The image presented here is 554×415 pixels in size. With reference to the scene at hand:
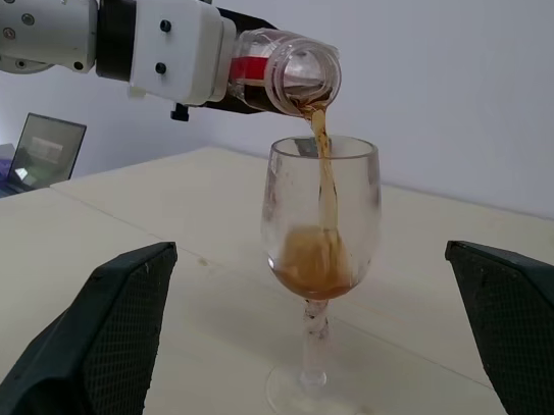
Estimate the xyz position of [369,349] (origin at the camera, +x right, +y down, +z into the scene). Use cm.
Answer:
(7.8, 12.0, 33.5)

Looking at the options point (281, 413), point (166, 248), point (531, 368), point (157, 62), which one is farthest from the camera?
point (281, 413)

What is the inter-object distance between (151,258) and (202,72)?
129mm

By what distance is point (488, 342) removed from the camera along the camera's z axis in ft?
0.28

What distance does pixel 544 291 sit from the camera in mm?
70

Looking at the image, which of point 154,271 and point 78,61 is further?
point 78,61

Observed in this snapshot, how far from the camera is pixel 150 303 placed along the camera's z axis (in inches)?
3.24

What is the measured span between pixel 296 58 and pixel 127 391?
17.5 centimetres

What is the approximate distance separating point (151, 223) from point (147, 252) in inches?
19.65

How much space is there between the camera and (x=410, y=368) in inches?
12.33

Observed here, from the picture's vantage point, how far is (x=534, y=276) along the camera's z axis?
0.07 meters

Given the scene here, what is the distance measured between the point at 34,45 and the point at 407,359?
1.108ft

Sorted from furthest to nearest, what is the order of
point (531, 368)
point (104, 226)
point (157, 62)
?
point (104, 226), point (157, 62), point (531, 368)

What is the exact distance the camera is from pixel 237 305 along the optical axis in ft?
1.27

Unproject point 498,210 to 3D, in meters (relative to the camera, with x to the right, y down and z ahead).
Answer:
(0.351, 0.005, 0.634)

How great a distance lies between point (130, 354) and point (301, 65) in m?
0.17

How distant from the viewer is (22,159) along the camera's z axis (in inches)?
43.36

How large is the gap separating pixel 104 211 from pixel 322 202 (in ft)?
1.61

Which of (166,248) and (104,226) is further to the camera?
(104,226)

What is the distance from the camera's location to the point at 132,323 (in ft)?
0.24

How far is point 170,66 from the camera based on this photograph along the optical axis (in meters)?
0.19

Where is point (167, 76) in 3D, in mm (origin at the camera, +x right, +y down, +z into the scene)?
(-54, -64, 196)

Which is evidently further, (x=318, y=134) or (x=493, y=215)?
(x=493, y=215)
